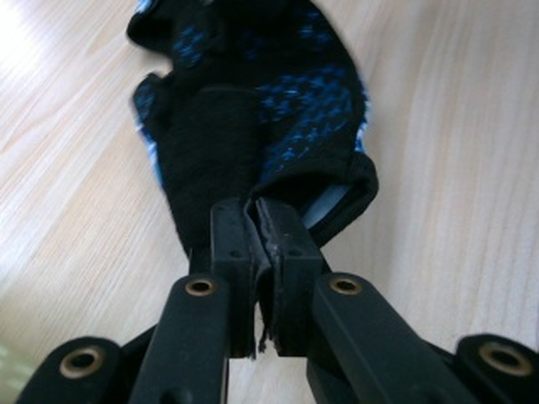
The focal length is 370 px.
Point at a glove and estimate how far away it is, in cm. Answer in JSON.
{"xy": [251, 115], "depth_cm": 12.2}
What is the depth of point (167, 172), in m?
0.127
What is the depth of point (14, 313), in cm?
15.9
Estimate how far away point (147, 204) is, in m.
0.171
